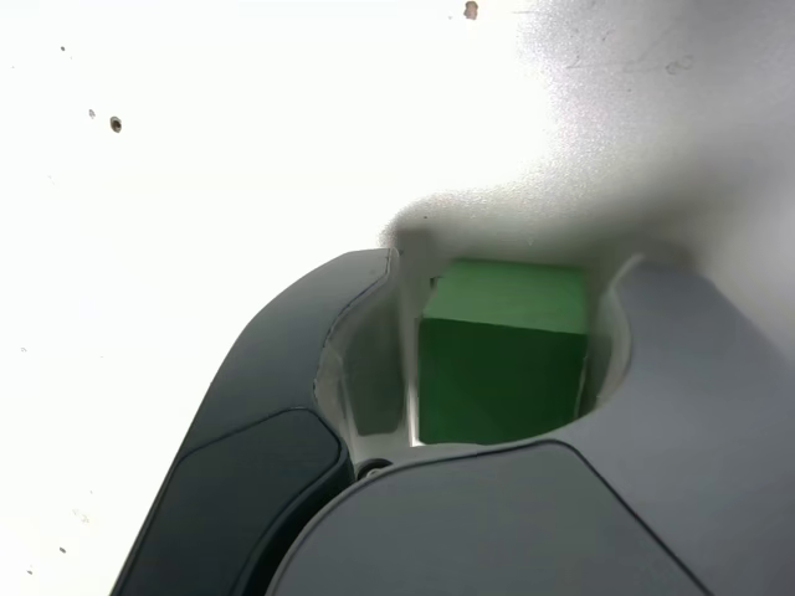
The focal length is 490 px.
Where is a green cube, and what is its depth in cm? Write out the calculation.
Location: (499, 352)
Opposite edges: (417, 352), (586, 352)
Apparent size = 586 − 417 = 169 px
Physical size ≈ 3.8 cm
Depth = focal length × physical size / apparent size = 490 × 3.8 / 169 = 11.0 cm
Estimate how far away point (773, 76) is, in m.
0.108
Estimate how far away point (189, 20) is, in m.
0.140
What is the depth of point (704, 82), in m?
0.112
